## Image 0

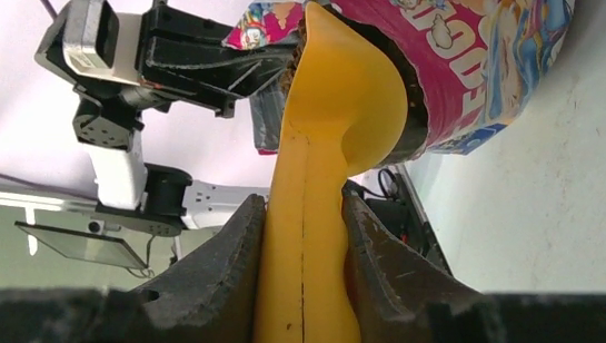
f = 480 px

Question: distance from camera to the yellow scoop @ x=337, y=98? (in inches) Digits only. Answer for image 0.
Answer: 6.4

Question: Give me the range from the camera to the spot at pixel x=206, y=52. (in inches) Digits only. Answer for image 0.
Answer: 14.9

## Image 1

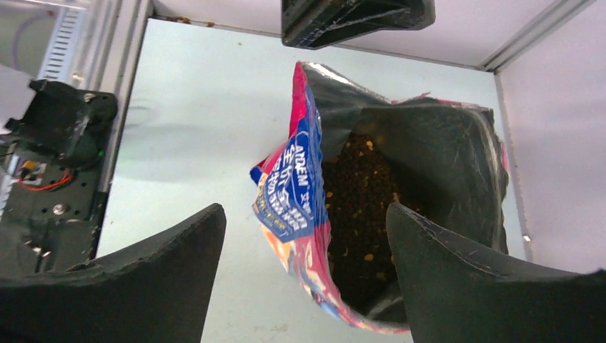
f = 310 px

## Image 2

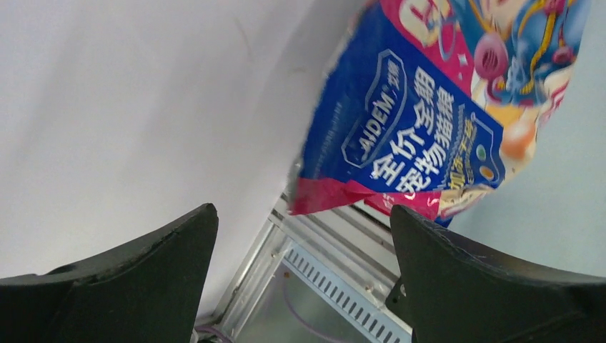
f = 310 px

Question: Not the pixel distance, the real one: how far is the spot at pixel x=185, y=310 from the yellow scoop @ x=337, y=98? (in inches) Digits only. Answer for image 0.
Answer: 4.4

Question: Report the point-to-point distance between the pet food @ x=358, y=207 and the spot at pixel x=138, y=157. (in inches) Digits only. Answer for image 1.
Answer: 13.5

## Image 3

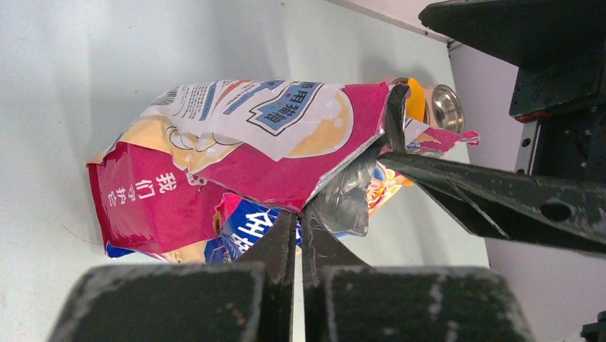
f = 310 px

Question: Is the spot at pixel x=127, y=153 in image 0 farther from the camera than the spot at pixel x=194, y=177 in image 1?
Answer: yes

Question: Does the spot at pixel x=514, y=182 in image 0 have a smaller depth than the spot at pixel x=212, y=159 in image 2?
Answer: no

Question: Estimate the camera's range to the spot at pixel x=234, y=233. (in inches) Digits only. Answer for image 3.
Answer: 10.3

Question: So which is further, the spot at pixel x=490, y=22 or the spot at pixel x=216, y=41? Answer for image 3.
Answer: spot at pixel x=216, y=41

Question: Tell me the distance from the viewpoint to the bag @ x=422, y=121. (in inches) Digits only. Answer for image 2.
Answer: 7.4

